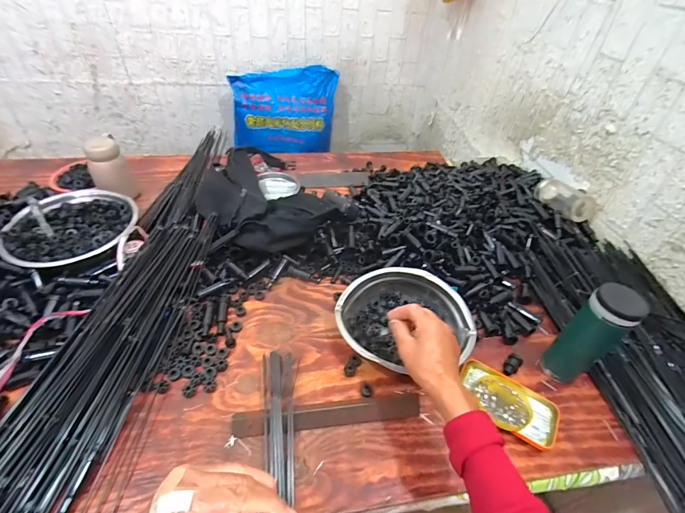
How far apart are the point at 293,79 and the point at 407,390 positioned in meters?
1.532

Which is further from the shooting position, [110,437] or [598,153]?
[598,153]

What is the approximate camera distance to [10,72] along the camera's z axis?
157.4cm

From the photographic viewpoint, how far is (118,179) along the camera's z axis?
32.77 inches

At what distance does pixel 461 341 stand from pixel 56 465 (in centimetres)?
57.5

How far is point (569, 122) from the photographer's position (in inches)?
35.96

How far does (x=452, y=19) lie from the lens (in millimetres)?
1474

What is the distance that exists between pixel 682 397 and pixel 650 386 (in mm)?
45

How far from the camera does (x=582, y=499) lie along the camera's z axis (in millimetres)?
971

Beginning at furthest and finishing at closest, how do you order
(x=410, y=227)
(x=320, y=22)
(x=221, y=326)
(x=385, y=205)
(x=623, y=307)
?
(x=320, y=22)
(x=385, y=205)
(x=410, y=227)
(x=221, y=326)
(x=623, y=307)

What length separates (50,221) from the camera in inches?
28.37

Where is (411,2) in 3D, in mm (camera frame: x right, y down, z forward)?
(325, -1200, 1637)

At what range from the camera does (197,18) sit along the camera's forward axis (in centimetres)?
157.2

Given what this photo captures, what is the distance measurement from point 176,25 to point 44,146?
1.001 metres

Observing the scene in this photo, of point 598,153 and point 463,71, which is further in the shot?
point 463,71

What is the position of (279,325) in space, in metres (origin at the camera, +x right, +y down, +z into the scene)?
(-0.112, 0.124, 0.618)

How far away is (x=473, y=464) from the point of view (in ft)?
1.140

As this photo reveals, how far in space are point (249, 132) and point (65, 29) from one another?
0.963 m

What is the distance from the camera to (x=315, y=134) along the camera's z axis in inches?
69.15

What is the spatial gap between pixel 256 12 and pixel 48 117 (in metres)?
1.177

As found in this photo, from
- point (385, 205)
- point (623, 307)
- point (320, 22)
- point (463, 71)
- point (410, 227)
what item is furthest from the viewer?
point (320, 22)

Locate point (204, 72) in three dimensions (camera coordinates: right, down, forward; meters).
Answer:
(-0.694, -0.925, 1.738)

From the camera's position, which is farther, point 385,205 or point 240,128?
point 240,128
